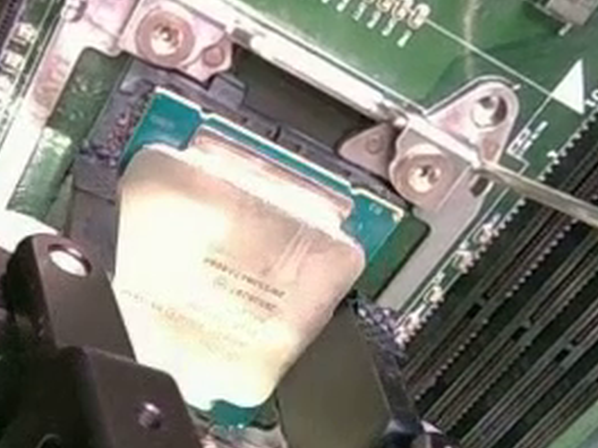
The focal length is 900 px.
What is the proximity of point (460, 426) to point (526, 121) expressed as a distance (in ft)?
0.20

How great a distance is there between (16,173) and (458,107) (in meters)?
0.07

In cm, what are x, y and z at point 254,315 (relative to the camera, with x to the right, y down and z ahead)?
(-0.7, 1.5, 14.9)

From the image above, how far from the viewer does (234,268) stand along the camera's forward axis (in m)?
0.14

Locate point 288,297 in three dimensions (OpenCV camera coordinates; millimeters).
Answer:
(-2, 12, 148)

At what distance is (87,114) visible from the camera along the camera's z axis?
0.468 feet

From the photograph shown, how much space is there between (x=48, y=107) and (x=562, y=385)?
10.9 centimetres

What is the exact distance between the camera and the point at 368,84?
14.7cm

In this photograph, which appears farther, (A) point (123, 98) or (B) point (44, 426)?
(A) point (123, 98)

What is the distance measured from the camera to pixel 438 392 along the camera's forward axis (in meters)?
0.18

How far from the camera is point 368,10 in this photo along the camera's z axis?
0.465 feet

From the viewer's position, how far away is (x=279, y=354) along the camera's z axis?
0.15 m

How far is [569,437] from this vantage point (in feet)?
0.61

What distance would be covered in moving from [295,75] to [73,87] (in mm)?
34

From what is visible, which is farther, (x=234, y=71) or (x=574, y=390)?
(x=574, y=390)

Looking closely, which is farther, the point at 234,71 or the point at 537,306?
the point at 537,306

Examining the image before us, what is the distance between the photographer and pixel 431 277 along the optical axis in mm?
165

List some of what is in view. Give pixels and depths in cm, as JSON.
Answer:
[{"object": "cpu", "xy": [234, 265], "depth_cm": 14.5}]
